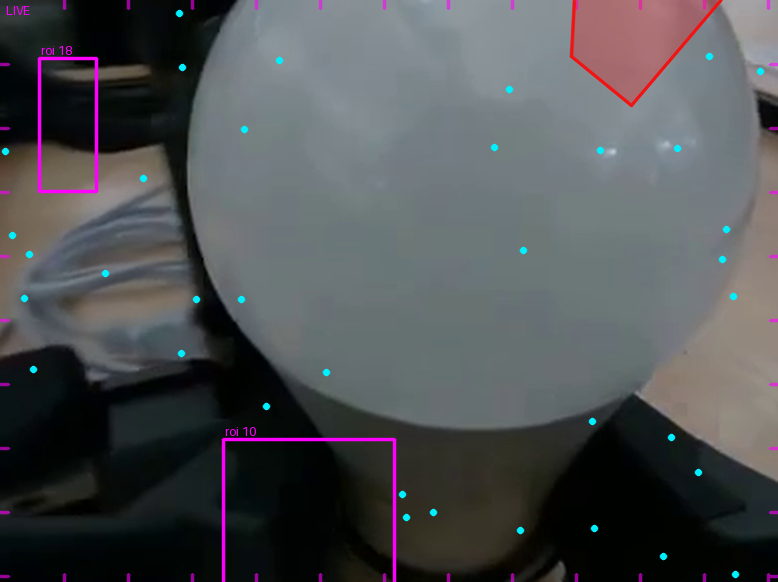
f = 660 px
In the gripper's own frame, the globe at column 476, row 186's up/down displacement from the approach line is 1.7 in up.
